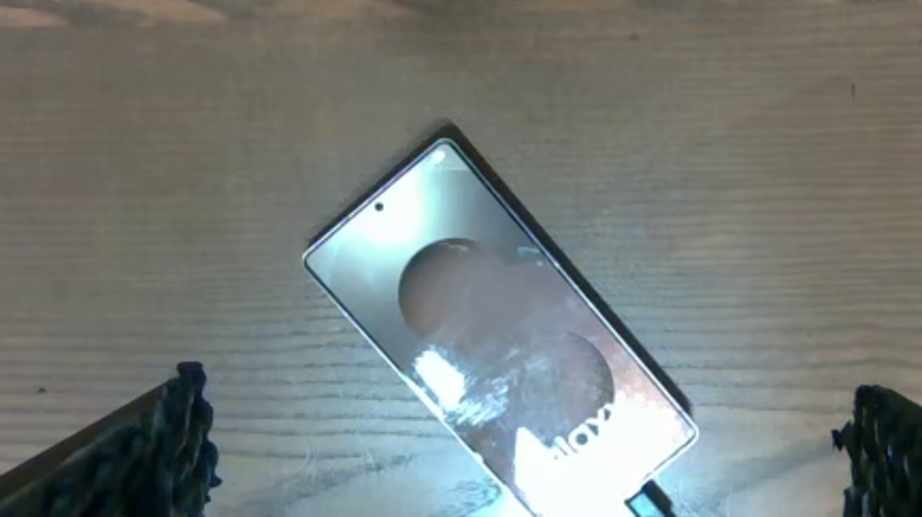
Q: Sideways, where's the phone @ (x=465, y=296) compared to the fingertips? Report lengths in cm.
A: 3.3 left
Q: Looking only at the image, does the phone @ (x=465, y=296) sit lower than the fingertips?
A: no
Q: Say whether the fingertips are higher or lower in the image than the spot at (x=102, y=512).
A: higher
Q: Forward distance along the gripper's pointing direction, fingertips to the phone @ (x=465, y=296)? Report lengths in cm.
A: 15.5
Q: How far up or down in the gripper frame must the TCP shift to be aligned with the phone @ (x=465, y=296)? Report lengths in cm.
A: 9.0 down
